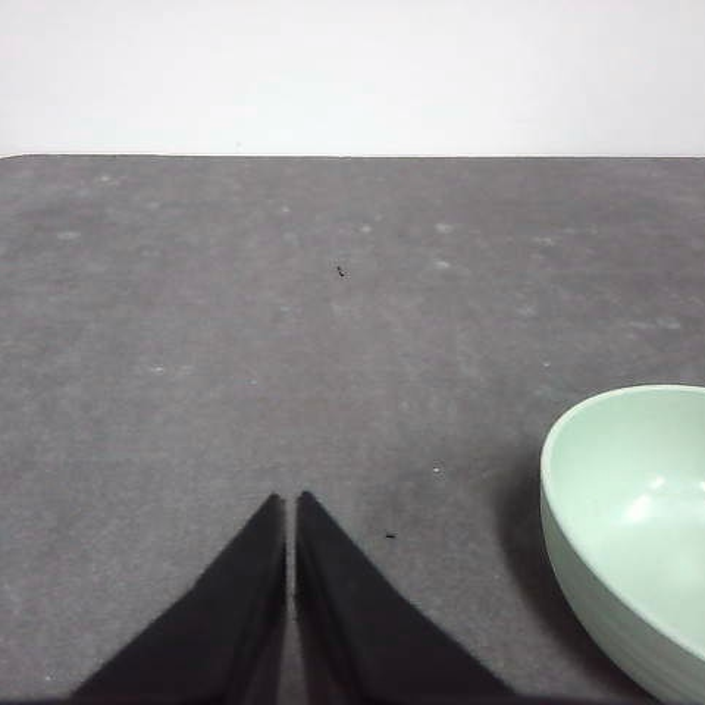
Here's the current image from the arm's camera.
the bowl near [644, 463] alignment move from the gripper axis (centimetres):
14.1 right; 6.6 down
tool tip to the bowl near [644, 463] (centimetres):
20.5
